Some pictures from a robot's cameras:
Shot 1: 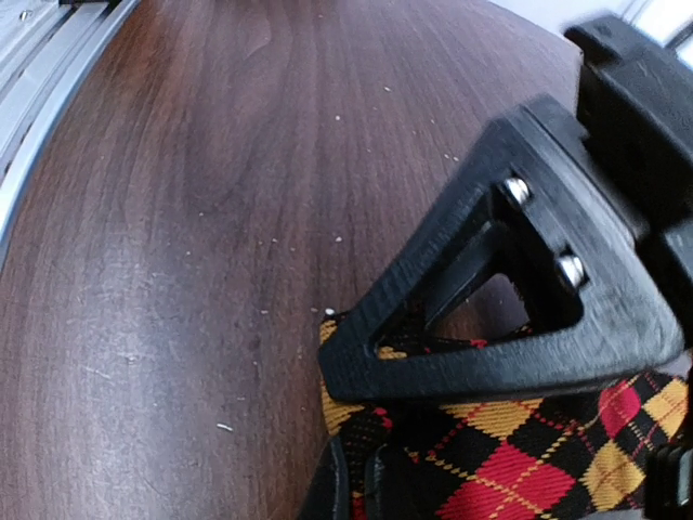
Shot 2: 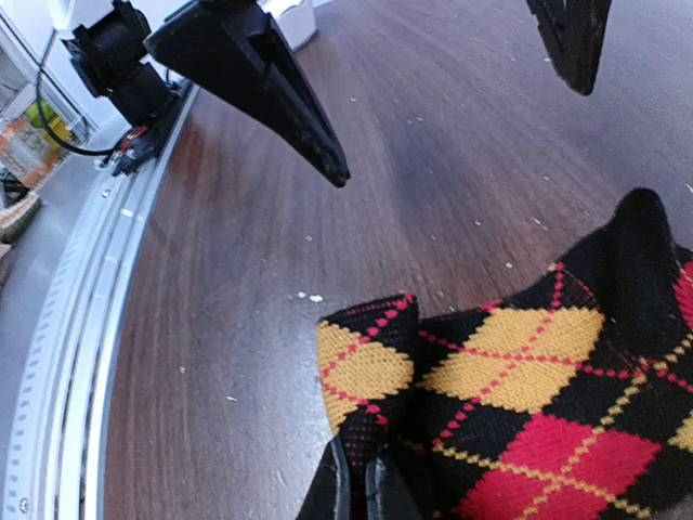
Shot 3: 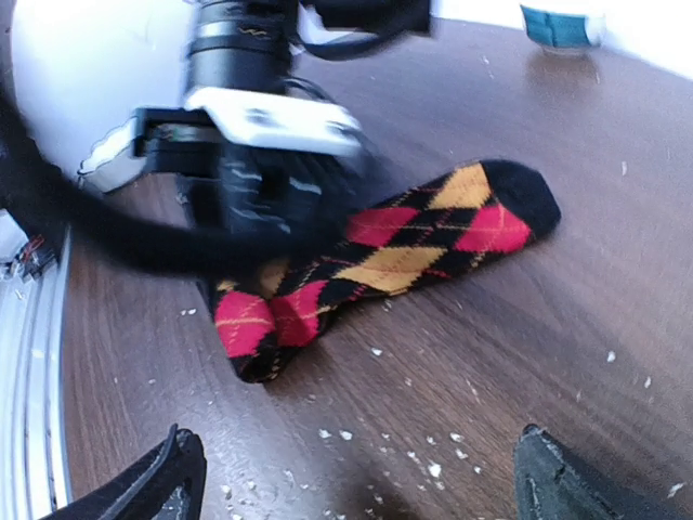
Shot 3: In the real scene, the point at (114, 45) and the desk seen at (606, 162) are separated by 71.0cm, point to point.
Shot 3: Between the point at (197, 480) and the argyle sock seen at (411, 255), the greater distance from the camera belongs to the argyle sock seen at (411, 255).
